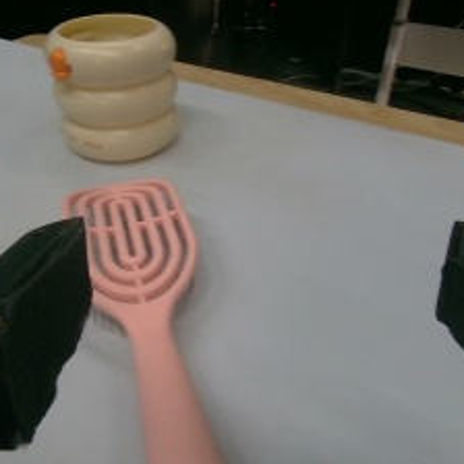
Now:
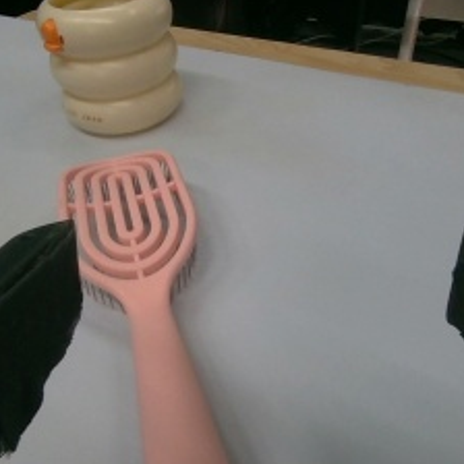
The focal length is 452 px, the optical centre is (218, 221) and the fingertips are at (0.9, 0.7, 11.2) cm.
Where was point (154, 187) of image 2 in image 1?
[155, 214]
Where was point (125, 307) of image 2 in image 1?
[126, 330]
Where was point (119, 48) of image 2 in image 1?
[123, 80]
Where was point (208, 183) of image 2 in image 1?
[203, 213]
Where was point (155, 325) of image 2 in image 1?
[157, 346]
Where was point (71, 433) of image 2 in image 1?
[71, 456]
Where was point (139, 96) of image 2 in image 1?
[139, 126]
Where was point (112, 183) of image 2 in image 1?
[114, 208]
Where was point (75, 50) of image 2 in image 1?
[81, 79]
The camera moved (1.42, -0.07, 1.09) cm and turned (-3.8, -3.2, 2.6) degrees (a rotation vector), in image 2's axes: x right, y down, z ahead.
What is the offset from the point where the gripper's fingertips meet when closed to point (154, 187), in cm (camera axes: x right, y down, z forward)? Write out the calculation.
Match in image 1: (155, 214)
Lens distortion: small
Without the rotation = (155, 214) rotated by (3.8, 3.2, -2.6) degrees = (179, 186)
Parallax in x = 179 − 154 = 25 px
Pixels from centre = 179 − 218 = -39 px
Depth = (focal length × move right − pixels from centre × move ahead) ÷ parallax = (452 × 1.42 − (-39) × 1.09) ÷ 25 = (641.84 − (-42.51)) ÷ 25 = 684.35 ÷ 25 = 27.4 cm
Right of the camera = (x − centre x) × depth ÷ focal length = (154 − 218) × 27.4 ÷ 452 = -3.9 cm
Down from the camera = (y − centre y) × depth ÷ focal length = (187 − 221) × 27.4 ÷ 452 = -2.1 cm
From the fingertips = (right, down, depth) − fingertips = (-3.9, -2.1, 27.4) − (0.9, 0.7, 11.2) = (-4.8, -2.8, 16.2) cm
If I closed now, would that point be between the fingertips? no
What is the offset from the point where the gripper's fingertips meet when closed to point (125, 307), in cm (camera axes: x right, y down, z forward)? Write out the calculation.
Match in image 1: (126, 330)
Lens distortion: small
Without the rotation = (126, 330) rotated by (3.8, 3.2, -2.6) degrees = (157, 301)
Parallax in x = 157 − 125 = 32 px
Pixels from centre = 157 − 218 = -61 px
Depth = (focal length × move right − pixels from centre × move ahead) ÷ parallax = (452 × 1.42 − (-61) × 1.09) ÷ 32 = (641.84 − (-66.49)) ÷ 32 = 708.33 ÷ 32 = 22.1 cm
Right of the camera = (x − centre x) × depth ÷ focal length = (125 − 218) × 22.1 ÷ 452 = -4.5 cm
Down from the camera = (y − centre y) × depth ÷ focal length = (307 − 221) × 22.1 ÷ 452 = 4.2 cm
From the fingertips = (right, down, depth) − fingertips = (-4.5, 4.2, 22.1) − (0.9, 0.7, 11.2) = (-5.4, 3.5, 10.9) cm
If I closed now, would that point be between the fingertips? no
